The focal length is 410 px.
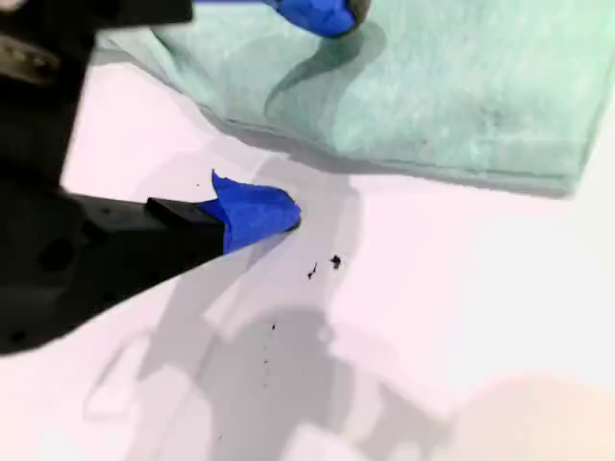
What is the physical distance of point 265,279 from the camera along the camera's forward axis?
0.14 m

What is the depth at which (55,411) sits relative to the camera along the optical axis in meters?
0.15

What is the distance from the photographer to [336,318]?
0.421 ft

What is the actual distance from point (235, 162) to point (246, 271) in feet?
0.17

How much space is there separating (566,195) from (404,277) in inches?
2.04

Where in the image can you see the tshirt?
[462,86]

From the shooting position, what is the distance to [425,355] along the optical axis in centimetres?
11.5

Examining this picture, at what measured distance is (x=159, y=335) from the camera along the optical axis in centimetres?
14.8

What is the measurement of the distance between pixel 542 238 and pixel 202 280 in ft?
0.37

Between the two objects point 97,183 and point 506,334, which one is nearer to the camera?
point 506,334

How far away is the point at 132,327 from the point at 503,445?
126 mm

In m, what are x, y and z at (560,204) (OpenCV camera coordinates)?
(0.065, -0.006, 0.118)

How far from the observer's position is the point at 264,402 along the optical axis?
4.94 inches

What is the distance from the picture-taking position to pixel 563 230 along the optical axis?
0.12 meters

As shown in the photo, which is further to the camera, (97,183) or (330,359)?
(97,183)

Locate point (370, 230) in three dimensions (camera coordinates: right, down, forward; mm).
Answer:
(14, 3, 137)

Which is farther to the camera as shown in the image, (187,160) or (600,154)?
(187,160)

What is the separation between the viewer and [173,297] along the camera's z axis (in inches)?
6.05
